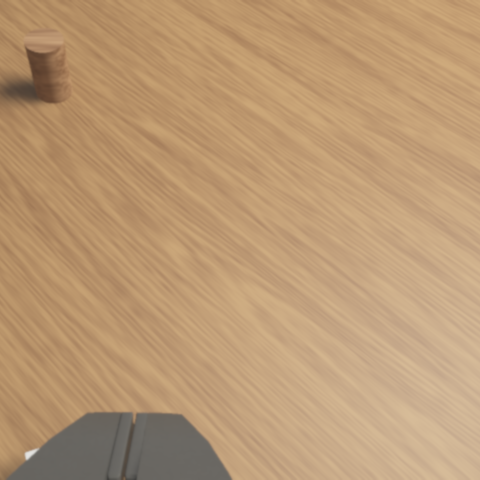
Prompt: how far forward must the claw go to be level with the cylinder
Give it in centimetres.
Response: For the fingertips to be even with the cylinder, the arm must advance 21.0 centimeters.

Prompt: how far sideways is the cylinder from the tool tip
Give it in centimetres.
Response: The left/right displacement of the cylinder relative to the tool tip is 7.4 centimeters to the left.

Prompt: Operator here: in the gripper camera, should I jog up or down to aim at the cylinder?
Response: As shown by the wrist cam, the gripper reaches the cylinder in aim by moving up.

